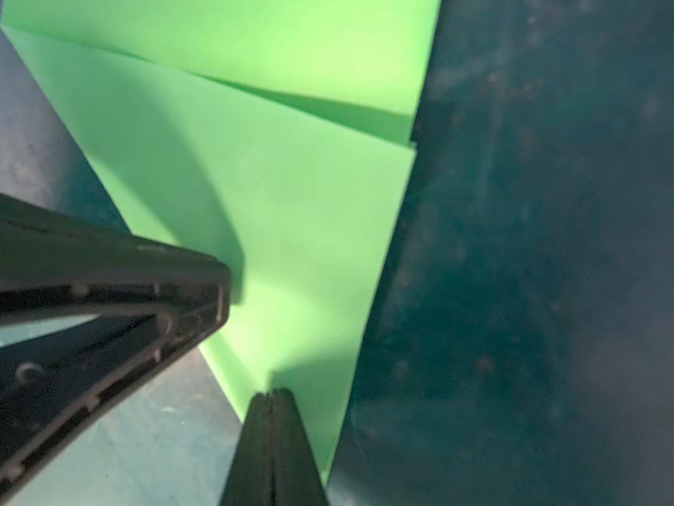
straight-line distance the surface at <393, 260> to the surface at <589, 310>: 3 centimetres.
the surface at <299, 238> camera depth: 8 centimetres.
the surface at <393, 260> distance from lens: 8 centimetres.
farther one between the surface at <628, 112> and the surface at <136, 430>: The surface at <136, 430>.
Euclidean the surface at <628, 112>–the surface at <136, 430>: 14 centimetres.
